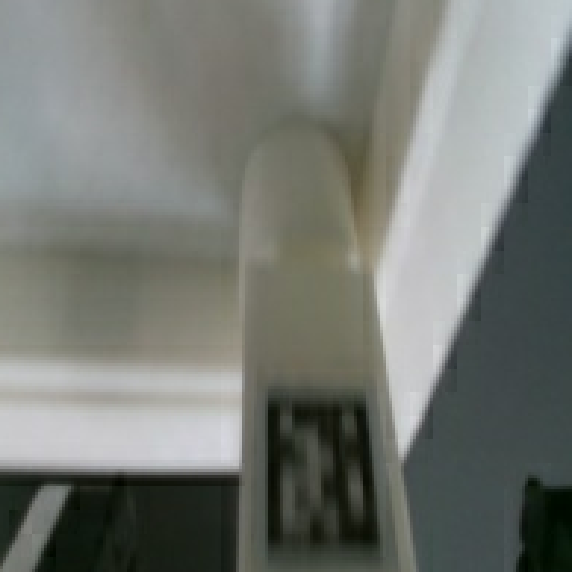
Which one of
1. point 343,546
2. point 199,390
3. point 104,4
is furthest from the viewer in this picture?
point 199,390

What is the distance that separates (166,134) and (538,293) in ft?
0.447

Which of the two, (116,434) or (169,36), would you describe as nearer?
(169,36)

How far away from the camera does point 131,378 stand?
133 millimetres

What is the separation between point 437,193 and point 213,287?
2.80 inches

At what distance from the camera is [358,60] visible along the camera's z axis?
120mm

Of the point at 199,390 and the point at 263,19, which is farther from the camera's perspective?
the point at 199,390

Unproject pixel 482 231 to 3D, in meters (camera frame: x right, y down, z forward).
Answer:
(0.049, -0.008, 0.115)

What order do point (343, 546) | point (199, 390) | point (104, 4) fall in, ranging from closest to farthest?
point (343, 546), point (104, 4), point (199, 390)

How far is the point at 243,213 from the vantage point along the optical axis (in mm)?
130

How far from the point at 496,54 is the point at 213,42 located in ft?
0.213

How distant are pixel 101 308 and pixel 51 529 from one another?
0.069 metres

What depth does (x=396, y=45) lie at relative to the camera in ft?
0.368

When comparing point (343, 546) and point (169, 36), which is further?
point (169, 36)

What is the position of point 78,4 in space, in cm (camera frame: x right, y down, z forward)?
(-4.8, -3.7, 10.9)

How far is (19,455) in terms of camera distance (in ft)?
0.471

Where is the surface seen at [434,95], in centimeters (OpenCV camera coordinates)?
(3.1, -2.2, 9.6)

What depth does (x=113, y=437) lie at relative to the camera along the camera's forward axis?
144mm

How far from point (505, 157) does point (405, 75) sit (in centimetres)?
2.5

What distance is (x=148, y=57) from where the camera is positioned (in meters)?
0.116

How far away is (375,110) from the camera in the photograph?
0.414ft

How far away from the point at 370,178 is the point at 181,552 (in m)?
0.169

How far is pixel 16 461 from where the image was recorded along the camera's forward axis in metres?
0.145
